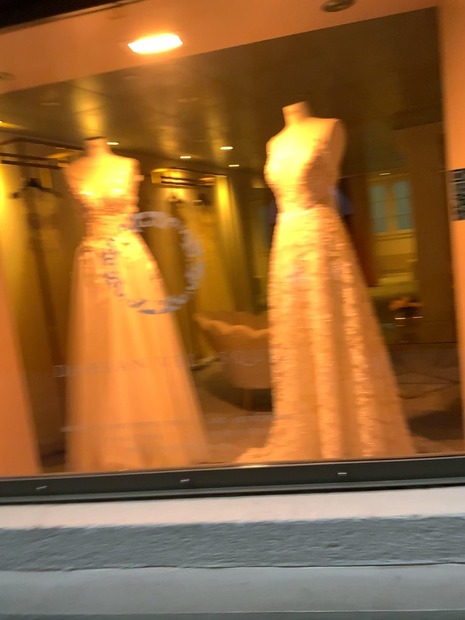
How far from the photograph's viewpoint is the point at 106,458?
2434mm

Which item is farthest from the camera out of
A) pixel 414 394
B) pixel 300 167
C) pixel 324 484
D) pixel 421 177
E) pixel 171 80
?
pixel 421 177

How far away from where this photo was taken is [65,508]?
1734 mm

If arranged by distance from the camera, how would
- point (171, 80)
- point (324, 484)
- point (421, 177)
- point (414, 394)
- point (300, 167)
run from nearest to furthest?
1. point (324, 484)
2. point (300, 167)
3. point (171, 80)
4. point (414, 394)
5. point (421, 177)

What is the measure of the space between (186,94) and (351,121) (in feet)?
5.80

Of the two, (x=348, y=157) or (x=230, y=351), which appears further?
(x=348, y=157)

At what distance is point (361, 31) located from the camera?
8.27 ft

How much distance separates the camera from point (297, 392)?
7.84 feet

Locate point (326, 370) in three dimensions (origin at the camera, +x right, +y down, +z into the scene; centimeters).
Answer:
(43, 30, 233)

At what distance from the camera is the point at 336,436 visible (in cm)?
233

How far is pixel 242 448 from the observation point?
260cm

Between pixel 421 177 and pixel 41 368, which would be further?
pixel 421 177

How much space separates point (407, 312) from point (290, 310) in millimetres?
2516

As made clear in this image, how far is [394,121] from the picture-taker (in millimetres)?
4375

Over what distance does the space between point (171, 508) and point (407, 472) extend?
0.76 metres

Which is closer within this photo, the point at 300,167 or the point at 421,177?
the point at 300,167

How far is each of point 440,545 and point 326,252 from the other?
1.23 m

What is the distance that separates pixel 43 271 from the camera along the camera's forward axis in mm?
3541

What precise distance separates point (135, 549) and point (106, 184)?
164 centimetres

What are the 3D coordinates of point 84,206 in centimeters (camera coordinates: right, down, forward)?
(-71, -47, 251)

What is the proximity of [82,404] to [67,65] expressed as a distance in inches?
60.8

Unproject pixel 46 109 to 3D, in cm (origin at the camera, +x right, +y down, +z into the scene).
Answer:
(-116, -121, 322)

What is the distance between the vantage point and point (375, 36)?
8.67 ft
